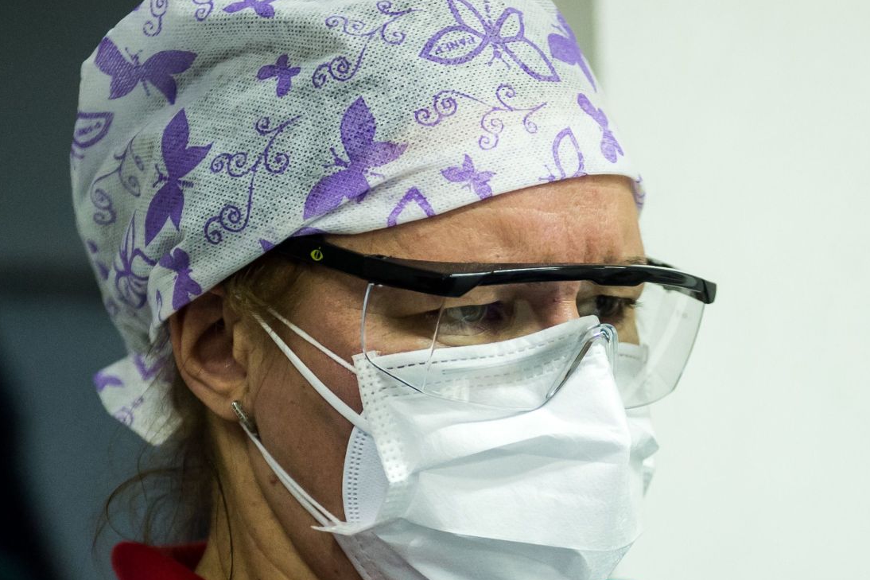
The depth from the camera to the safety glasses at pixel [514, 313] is 635 millimeters.
